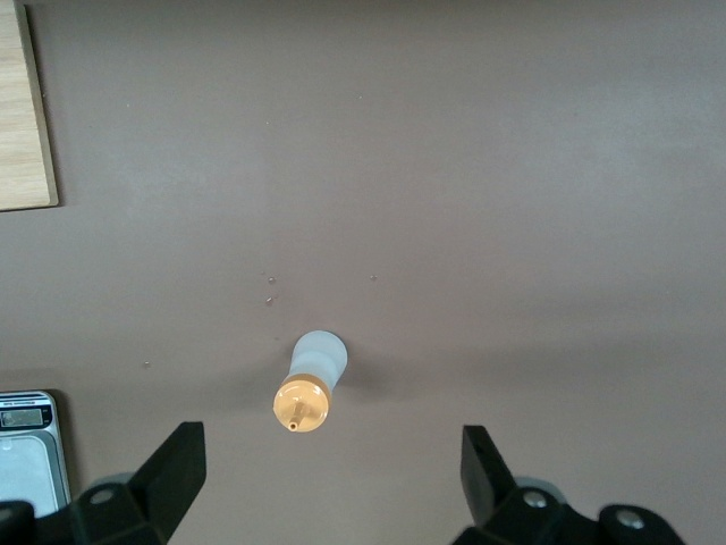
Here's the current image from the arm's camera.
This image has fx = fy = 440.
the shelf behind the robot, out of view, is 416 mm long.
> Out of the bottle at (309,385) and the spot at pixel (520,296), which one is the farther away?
spot at pixel (520,296)
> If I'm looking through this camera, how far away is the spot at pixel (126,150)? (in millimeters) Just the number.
550
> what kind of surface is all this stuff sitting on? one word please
table
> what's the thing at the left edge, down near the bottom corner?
a small digital scale
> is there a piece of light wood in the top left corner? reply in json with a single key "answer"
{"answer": "yes"}
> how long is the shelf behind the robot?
416 mm
